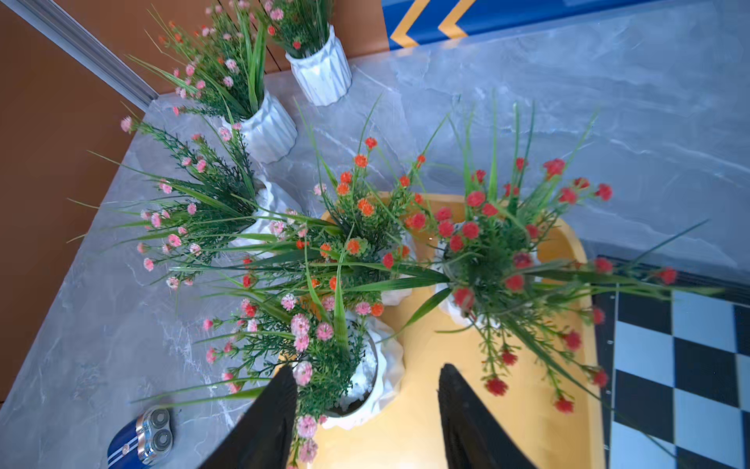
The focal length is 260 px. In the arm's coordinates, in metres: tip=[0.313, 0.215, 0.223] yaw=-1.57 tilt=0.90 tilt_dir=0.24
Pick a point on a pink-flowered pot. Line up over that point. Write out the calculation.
Pink-flowered pot: at (391, 362)
Going straight down, the gripper lands at: (423, 361)
Offset right in the picture ≈ -0.022 m
Offset up in the picture ≈ 0.000 m
Picture right, in the arm's axes = (cos(yaw), sin(yaw)) = (cos(-1.57), sin(-1.57)) = (0.001, -1.000)
Picture up, in the arm's axes = (-sin(yaw), cos(yaw)) = (1.000, 0.001)
Move = offset right × picture right + offset up × picture up = -0.022 × (0.001, -1.000) + 0.000 × (1.000, 0.001) = (0.000, 0.022) m
New position = tip + move = (0.313, 0.215) + (0.000, 0.022) = (0.313, 0.237) m
Length of the move = √(0.000² + 0.022²) = 0.022 m
Lined up to begin with (within 0.02 m)? 0.022 ≥ 0.02, so no
